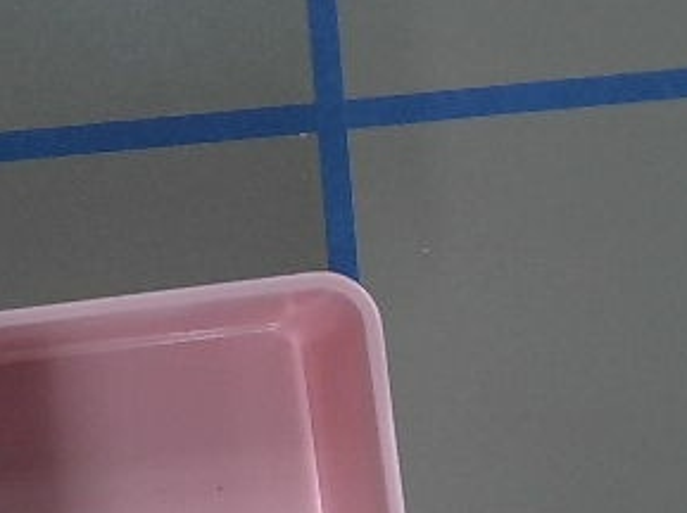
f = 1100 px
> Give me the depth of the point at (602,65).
39.9 centimeters.
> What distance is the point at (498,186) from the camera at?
39.1 centimeters.
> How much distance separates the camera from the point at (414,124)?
38.9 centimeters.
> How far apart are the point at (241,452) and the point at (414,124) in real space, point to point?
12.7 centimeters.
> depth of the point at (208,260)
37.6 centimeters.
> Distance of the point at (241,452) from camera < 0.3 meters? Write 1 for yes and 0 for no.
0
